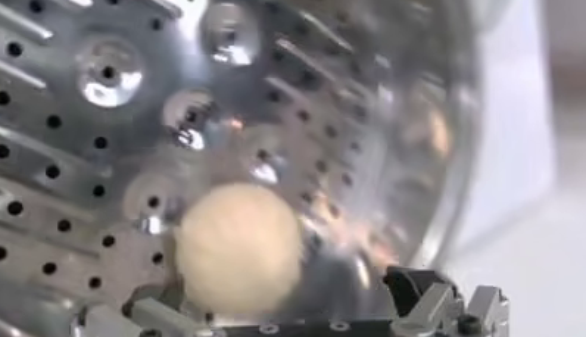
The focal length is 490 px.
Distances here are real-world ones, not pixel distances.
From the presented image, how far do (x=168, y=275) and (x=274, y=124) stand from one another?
110mm

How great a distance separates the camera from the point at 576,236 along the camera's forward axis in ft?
1.88

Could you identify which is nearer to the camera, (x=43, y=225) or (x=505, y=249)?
(x=43, y=225)

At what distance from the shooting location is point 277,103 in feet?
0.98

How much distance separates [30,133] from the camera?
222 mm

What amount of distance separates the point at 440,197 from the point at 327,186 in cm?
7.2

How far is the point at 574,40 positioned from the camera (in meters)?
0.92

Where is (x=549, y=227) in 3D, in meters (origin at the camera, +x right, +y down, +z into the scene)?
(0.312, 0.072, 0.608)

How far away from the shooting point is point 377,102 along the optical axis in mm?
333

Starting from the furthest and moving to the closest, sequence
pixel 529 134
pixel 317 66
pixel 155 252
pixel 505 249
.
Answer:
pixel 529 134 → pixel 505 249 → pixel 317 66 → pixel 155 252

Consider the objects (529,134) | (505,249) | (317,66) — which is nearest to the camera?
(317,66)

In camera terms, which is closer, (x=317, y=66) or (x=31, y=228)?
(x=31, y=228)

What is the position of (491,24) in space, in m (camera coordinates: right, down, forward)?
(0.252, -0.185, 0.636)

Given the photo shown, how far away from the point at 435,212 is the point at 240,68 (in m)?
0.14

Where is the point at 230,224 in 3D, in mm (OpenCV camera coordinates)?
(-33, 29, 250)

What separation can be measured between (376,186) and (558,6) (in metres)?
0.78

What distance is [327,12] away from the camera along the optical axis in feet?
1.00

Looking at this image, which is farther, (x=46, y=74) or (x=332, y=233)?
(x=332, y=233)

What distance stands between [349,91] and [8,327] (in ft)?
0.77

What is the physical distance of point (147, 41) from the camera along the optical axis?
0.25 meters

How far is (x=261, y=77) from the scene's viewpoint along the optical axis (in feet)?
0.95

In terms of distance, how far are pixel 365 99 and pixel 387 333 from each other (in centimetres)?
20.2

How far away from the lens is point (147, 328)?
0.509ft
